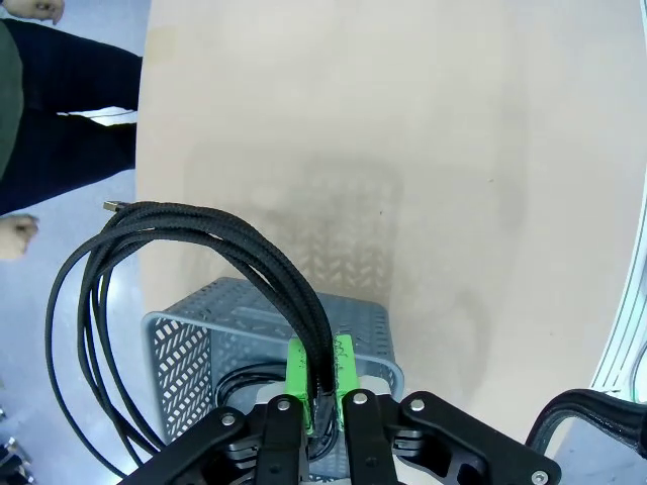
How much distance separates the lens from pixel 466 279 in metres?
0.361

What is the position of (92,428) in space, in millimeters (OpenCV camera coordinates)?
(-1381, 1089, 1694)

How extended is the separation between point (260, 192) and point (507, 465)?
33.9 centimetres

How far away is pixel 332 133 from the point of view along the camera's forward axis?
34.5 cm

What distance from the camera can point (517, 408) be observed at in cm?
39.2

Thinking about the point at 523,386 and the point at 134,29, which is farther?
the point at 134,29

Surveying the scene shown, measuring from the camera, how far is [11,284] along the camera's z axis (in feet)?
5.197

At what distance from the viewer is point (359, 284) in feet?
1.245

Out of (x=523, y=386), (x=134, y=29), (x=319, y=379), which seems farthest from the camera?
(x=134, y=29)

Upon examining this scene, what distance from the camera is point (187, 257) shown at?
40.2 cm

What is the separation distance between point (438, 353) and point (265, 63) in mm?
362

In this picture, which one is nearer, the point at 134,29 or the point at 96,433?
the point at 134,29

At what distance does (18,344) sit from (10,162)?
2109mm

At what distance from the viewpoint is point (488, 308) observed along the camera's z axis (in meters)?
0.366

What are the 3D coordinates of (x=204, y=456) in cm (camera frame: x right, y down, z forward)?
(-3.1, 5.5, 8.2)

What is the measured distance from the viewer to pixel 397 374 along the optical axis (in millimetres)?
255

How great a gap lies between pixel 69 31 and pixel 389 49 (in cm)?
173.1
